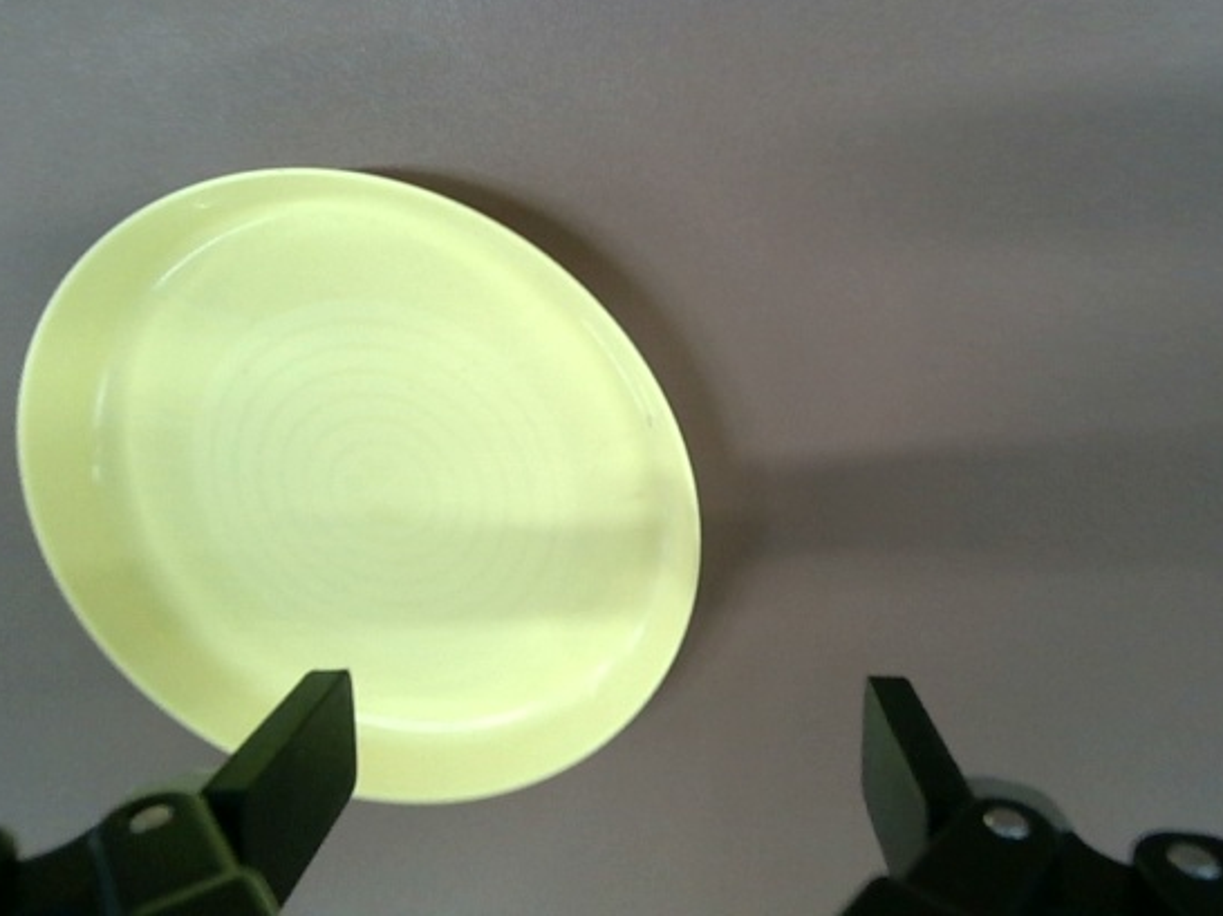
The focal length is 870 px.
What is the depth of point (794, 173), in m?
0.206
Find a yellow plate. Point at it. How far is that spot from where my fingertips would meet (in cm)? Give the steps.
Where the fingertips would meet: pixel (618, 697), depth ≈ 16.4 cm
Yellow plate: pixel (334, 428), depth ≈ 23.7 cm
Ahead = object depth − fingertip depth = 23.7 − 16.4 = 7.3 cm
Right of the fingertips ≈ -8.3 cm
Down from the fingertips ≈ -4.7 cm
Total distance = √(ahead² + right² + down²) = √(7.3² + (-8.3)² + (-4.7)²) = 12.0 cm
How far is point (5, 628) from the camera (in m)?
0.275
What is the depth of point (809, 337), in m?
0.219
